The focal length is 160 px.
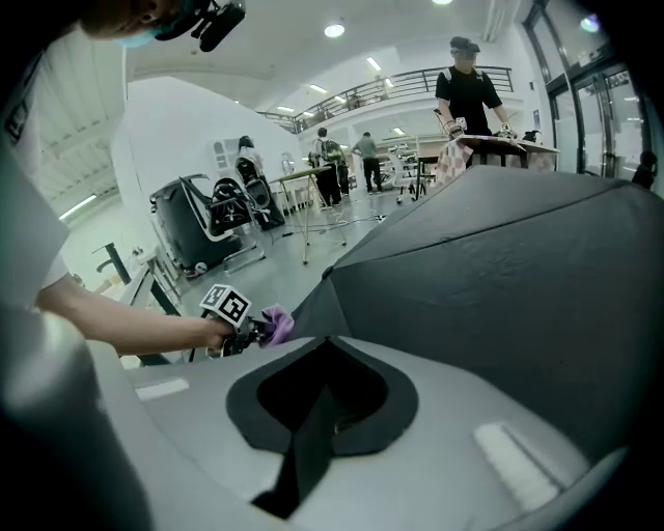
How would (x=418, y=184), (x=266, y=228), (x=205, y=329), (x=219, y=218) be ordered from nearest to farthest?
1. (x=205, y=329)
2. (x=219, y=218)
3. (x=418, y=184)
4. (x=266, y=228)

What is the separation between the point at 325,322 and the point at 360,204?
296.6cm

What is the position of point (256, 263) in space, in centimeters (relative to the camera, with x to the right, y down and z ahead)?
(-70.8, 3.5, 144.1)

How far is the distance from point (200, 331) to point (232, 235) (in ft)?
6.071

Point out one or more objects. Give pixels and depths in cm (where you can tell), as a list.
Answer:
- umbrella [508, 260]
- cloth [278, 325]: 41.0 cm

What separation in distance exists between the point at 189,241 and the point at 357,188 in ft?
16.789

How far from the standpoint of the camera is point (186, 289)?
1.248m

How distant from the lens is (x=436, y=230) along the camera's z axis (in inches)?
5.69

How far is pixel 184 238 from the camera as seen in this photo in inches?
51.61

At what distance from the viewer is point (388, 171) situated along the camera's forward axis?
446.4 cm

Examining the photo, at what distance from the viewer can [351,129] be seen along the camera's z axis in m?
4.225

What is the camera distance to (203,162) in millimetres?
2050

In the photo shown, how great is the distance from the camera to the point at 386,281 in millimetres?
146

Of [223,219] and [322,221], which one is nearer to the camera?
[223,219]

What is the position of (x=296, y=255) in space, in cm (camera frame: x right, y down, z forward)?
(-30.9, -4.3, 141.8)

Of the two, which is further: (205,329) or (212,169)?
(212,169)

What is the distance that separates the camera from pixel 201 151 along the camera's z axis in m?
1.970

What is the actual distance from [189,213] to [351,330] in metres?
2.000
